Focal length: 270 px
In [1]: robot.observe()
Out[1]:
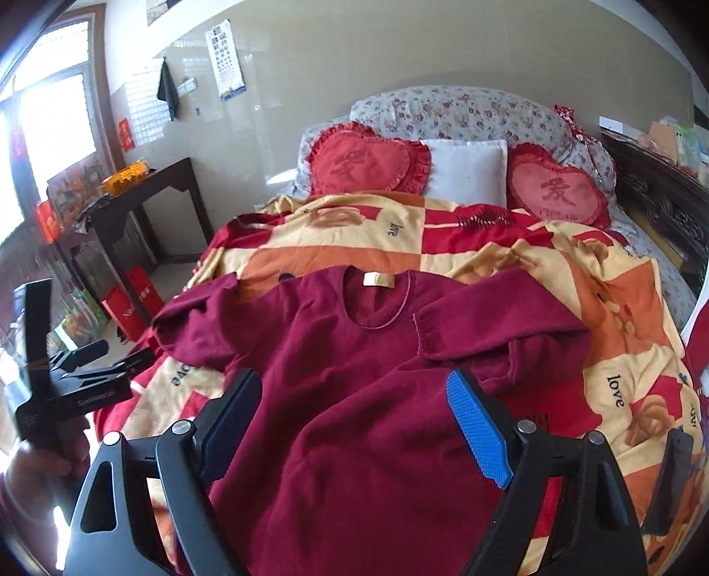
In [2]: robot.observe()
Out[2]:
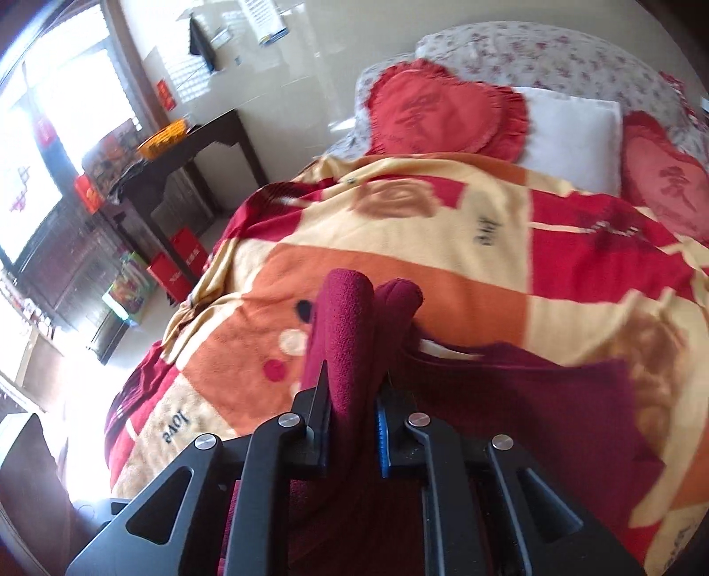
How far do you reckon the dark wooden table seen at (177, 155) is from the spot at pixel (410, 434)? 156.2 centimeters
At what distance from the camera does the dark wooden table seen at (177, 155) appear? 105.2 centimeters
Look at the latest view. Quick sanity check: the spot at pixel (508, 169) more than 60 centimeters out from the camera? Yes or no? no
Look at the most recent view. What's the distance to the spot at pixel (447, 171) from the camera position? 35.4 centimeters
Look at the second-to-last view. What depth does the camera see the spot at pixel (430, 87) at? 77.7 centimeters
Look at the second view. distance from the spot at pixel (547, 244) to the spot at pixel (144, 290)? 217.5 centimeters
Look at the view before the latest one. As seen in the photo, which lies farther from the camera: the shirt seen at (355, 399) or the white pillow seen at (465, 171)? the white pillow
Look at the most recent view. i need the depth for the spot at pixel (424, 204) 31.2 centimeters
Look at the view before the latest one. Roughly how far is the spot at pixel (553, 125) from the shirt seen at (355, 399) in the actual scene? 112.7 centimeters
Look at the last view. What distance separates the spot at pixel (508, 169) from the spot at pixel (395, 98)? 41.4 centimeters
